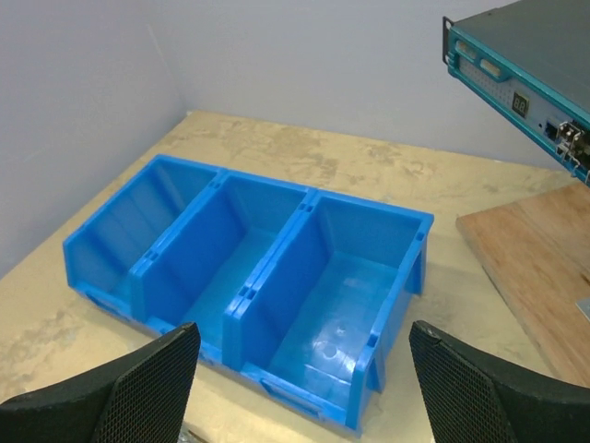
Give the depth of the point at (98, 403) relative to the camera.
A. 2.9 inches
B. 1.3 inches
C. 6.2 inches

A

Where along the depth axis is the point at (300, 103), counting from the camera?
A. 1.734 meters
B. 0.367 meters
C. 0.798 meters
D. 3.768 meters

C

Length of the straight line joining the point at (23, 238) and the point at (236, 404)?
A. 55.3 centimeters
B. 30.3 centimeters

A

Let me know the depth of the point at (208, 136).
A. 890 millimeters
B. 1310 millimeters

A

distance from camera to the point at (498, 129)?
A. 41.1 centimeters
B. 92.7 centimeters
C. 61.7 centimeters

C

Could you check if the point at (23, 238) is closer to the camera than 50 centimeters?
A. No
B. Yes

A

